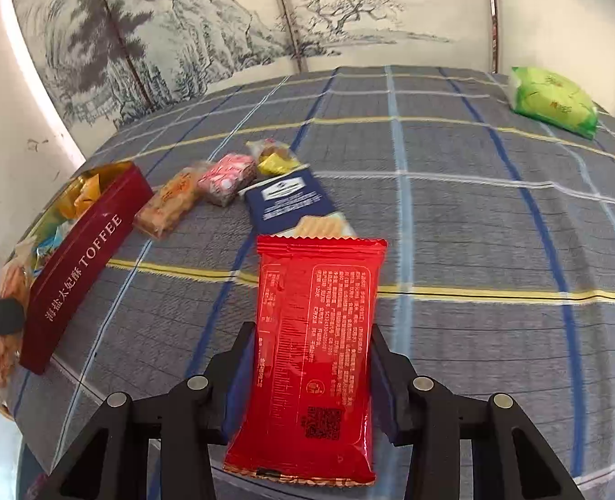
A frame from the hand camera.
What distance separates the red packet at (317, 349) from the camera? ~0.104 m
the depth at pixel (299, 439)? ~0.089 m
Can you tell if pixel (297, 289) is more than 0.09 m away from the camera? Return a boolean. True
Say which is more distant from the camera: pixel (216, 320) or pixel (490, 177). Pixel (490, 177)
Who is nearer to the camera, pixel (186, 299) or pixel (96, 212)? Pixel (186, 299)
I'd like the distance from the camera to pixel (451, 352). ~0.116 m
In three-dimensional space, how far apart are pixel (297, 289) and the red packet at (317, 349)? ~0.028 m
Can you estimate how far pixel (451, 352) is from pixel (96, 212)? ~0.291 m
